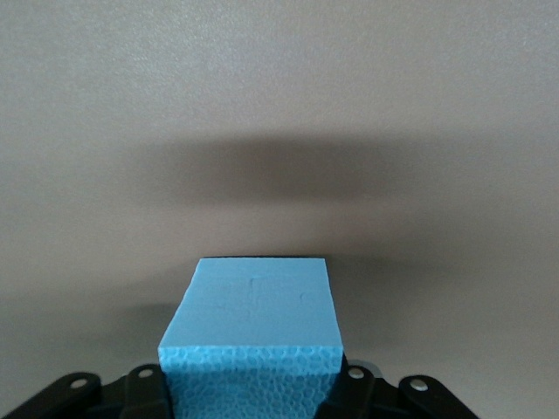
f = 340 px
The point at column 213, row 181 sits 14.9 centimetres from the camera.
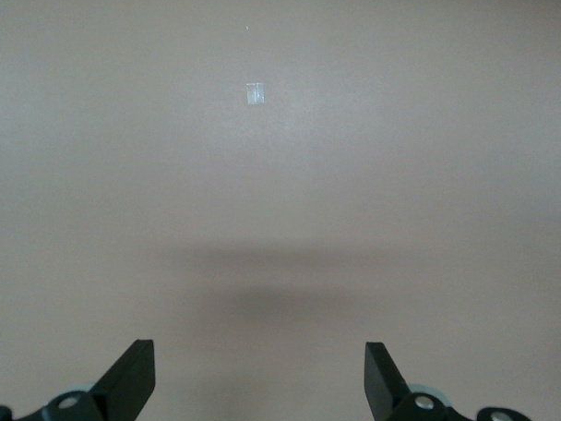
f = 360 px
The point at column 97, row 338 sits 59.3 centimetres from the camera.
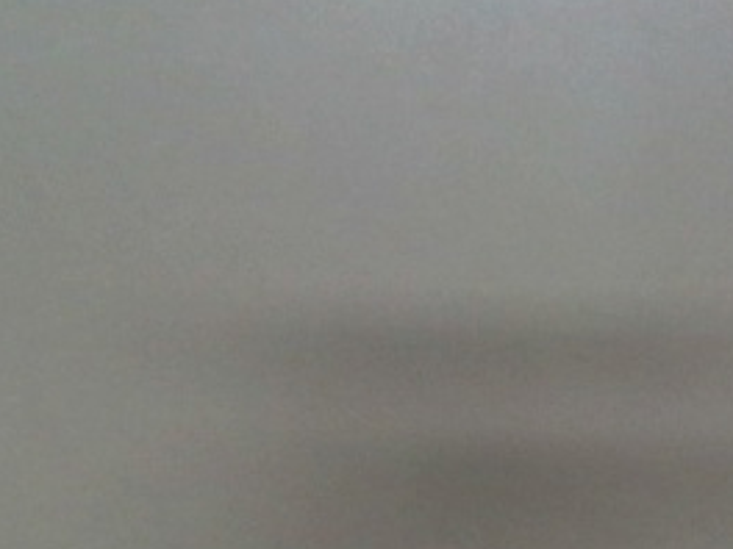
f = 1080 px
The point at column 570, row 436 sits 56.7 centimetres from the camera.
